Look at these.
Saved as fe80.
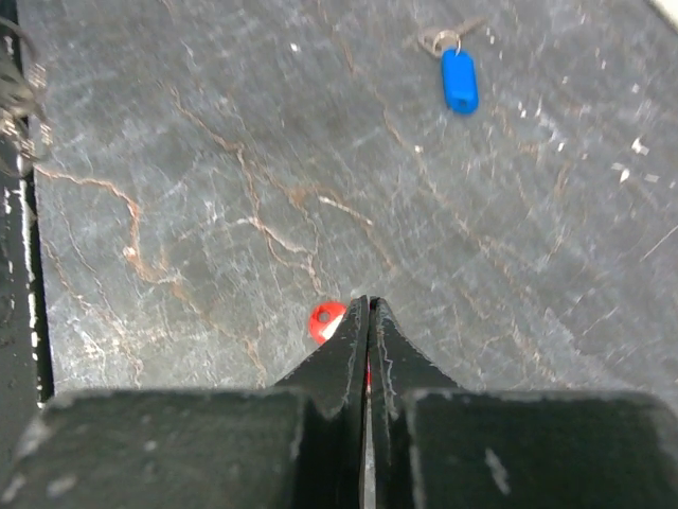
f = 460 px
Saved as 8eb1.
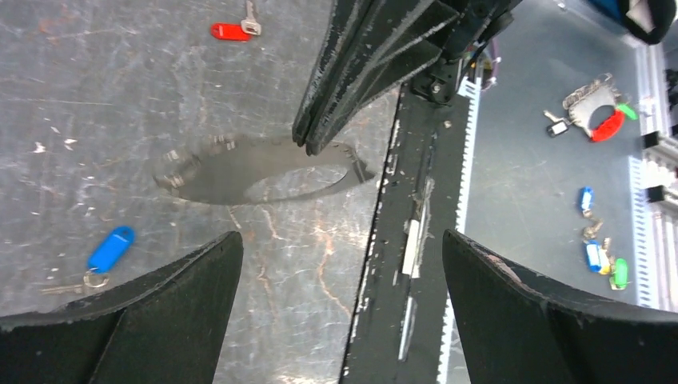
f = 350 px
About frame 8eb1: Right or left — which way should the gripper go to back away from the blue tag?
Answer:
right
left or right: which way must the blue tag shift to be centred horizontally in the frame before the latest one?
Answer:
left
